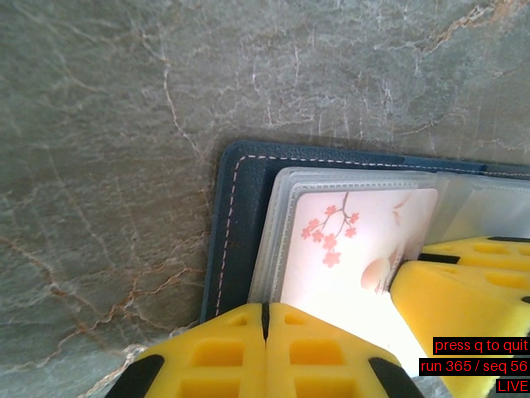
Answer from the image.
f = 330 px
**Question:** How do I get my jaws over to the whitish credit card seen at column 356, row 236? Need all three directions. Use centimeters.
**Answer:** 3 cm to the right / 2 cm up / 1 cm forward

